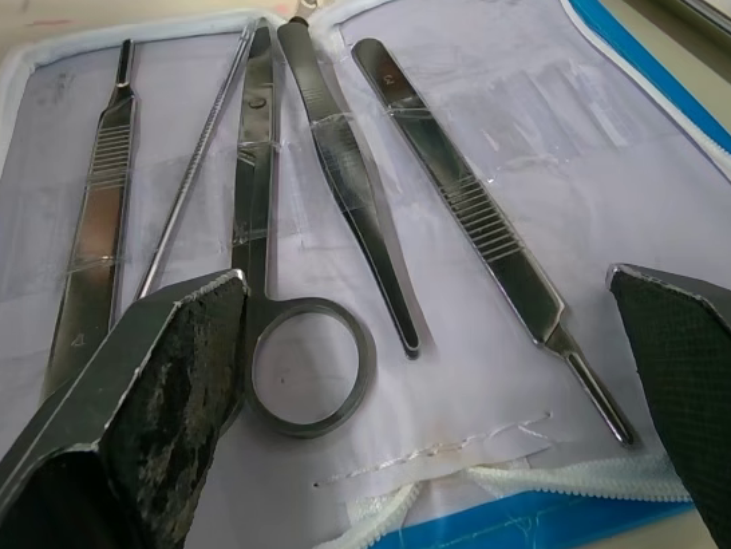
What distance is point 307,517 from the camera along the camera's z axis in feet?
0.278

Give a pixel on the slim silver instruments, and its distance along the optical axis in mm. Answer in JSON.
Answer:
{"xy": [344, 172], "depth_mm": 122}

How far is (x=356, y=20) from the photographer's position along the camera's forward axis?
16.2 centimetres

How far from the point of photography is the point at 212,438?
84 mm

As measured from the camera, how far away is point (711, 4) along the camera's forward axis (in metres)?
0.150

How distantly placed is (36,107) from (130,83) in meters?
0.026

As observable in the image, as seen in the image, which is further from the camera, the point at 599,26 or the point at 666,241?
the point at 599,26

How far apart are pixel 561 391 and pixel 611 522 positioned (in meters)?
0.021

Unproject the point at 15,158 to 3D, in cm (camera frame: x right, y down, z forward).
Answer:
(-8.9, -3.0, 13.3)

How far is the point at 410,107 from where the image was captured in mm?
134

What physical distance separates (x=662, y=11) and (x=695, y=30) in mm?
13

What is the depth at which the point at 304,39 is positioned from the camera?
15.2 cm

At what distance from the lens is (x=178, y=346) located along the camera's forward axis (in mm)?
72

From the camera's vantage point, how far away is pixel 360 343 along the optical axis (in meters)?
0.099

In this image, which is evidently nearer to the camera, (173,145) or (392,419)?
(392,419)

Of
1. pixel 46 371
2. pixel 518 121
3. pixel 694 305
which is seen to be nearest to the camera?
pixel 694 305

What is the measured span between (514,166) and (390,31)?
6.7 centimetres

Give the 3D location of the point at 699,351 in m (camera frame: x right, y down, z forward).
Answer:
(0.047, 0.011, 0.072)
